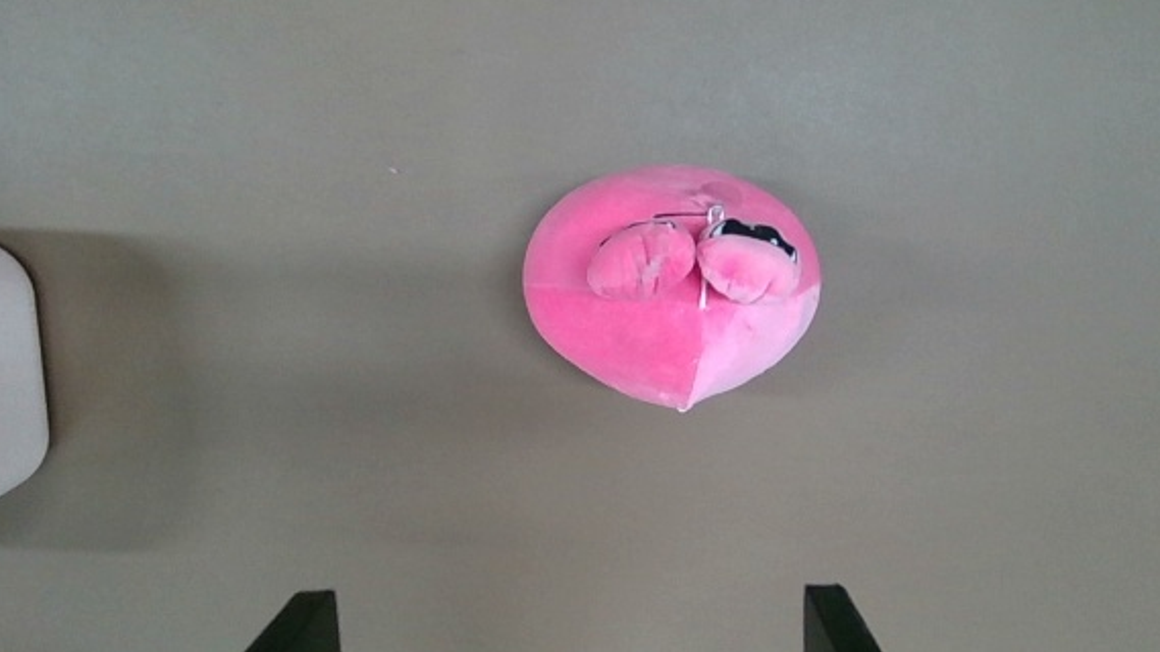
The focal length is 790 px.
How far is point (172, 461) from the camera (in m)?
0.62
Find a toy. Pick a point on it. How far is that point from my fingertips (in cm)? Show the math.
Where the fingertips would meet: pixel (573, 602), depth ≈ 16.4 cm
Toy: pixel (671, 280), depth ≈ 40.5 cm
Forward = object depth - fingertip depth = 40.5 - 16.4 = 24.1 cm
Right of the fingertips ≈ 3.5 cm
Down from the fingertips ≈ -7.8 cm
Distance = √(forward² + right² + down²) = √(24.1² + 3.5² + (-7.8)²) = 25.6 cm
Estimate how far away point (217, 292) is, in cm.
59.4
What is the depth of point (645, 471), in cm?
61.1
